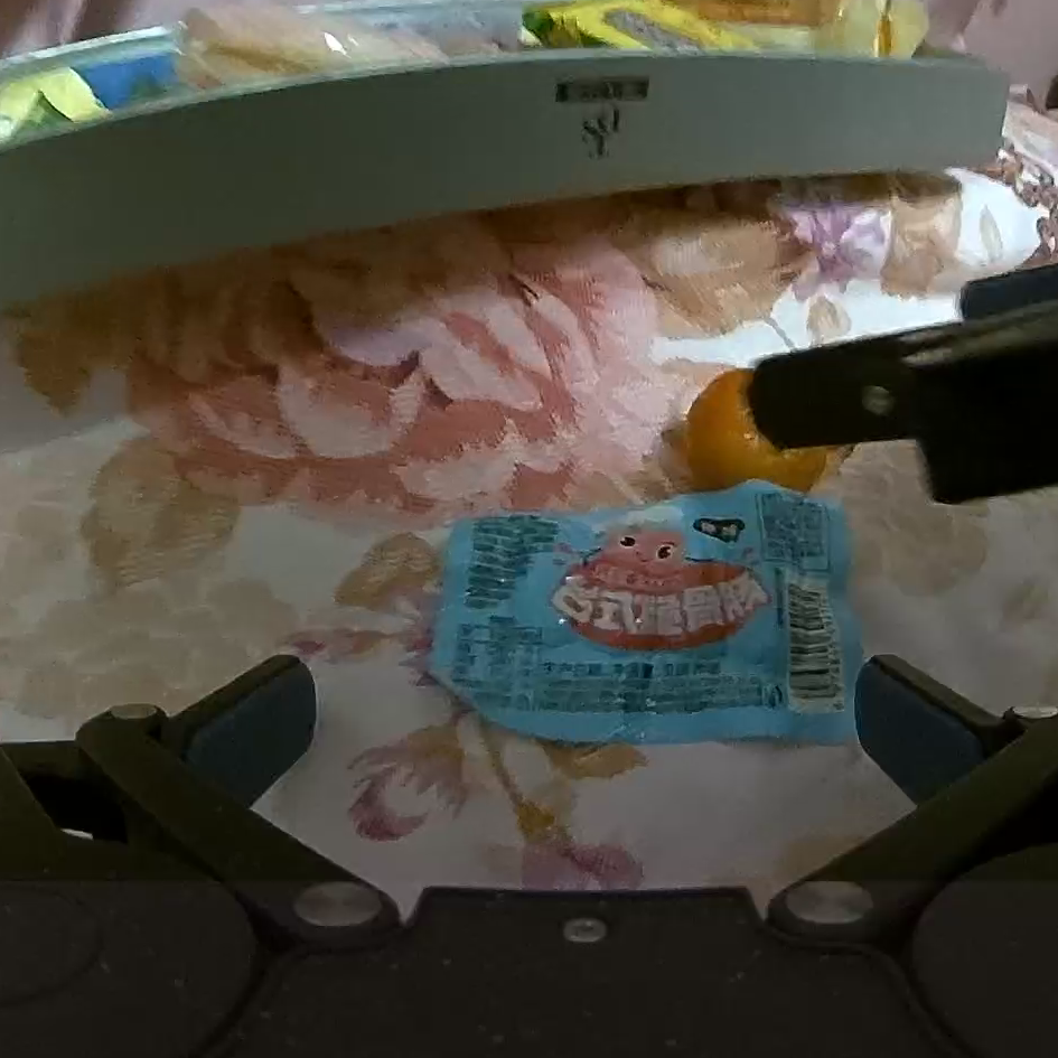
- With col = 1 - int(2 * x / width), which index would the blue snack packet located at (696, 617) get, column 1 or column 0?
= column 0
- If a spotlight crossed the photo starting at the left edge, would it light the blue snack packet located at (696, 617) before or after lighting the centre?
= after
